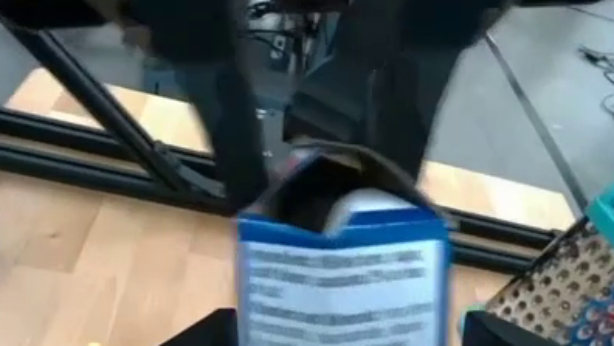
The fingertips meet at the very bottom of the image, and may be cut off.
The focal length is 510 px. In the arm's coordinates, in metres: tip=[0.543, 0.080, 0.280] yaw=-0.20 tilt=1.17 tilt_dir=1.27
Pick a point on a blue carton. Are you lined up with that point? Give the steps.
Blue carton: at (344, 236)
Going straight down, the gripper lands at: (358, 332)
Gap right in the picture: about -0.012 m
Gap up in the picture: about -0.006 m (measured parallel to the ground, though from here the point appears above the landing spot)
Picture right, in the arm's axes = (cos(yaw), sin(yaw)) = (cos(-0.20), sin(-0.20)) = (0.980, -0.199)
Picture up, in the arm's axes = (-sin(yaw), cos(yaw)) = (0.199, 0.980)
Move = gap right * picture right + gap up * picture up = -0.012 * (0.980, -0.199) + (-0.006) * (0.199, 0.980) = (-0.013, -0.003) m
Goal = tip + move = (0.543, 0.080) + (-0.013, -0.003) = (0.530, 0.077) m
Distance to move = sqrt((-0.013)^2 + (-0.003)^2) = 0.013 m
Lined up (within 0.02 m)? 0.013 < 0.02, so yes
